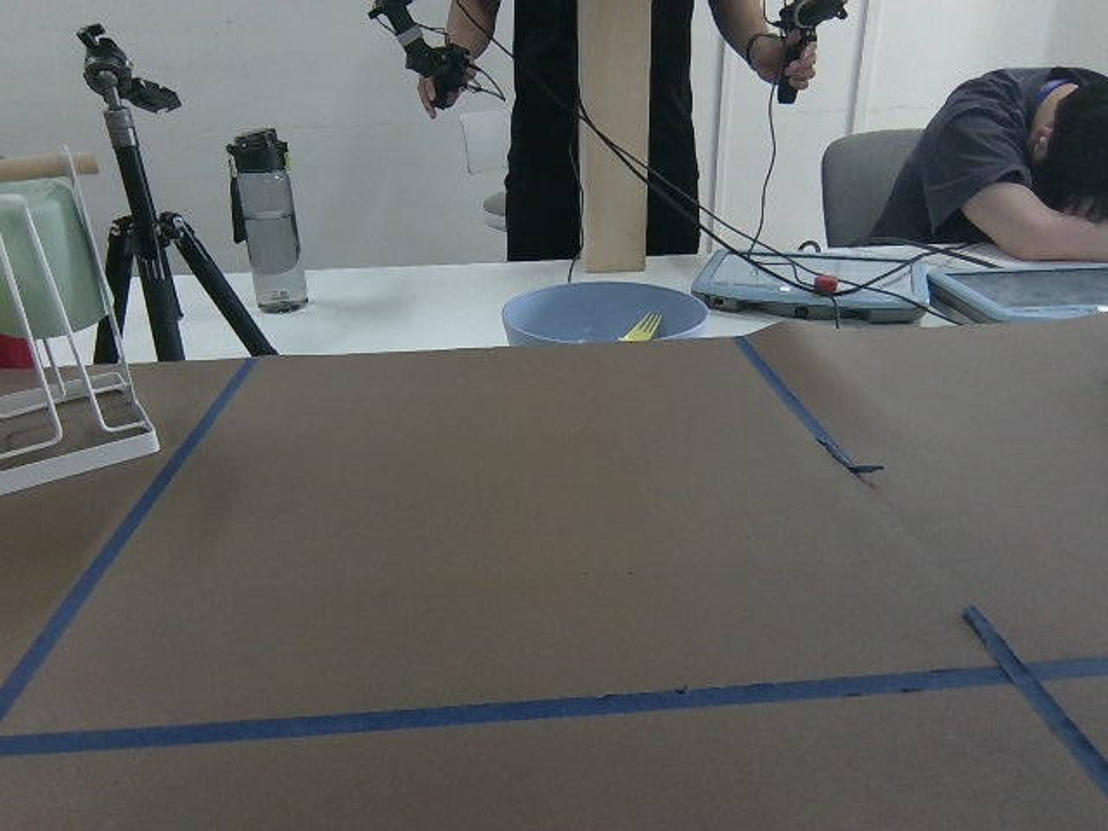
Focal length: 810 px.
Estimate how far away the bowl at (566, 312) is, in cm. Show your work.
True size ≈ 19.7 cm
Edges: (502, 315), (706, 308)
Apparent size = √((706 - 502)² + (315 - 308)²) = 204 px
Distance from the camera = focal length · true size / apparent size = 810 · 19.7 / 204 = 78.2 cm
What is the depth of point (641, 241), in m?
1.218
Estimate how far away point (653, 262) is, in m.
1.286
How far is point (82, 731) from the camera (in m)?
0.303
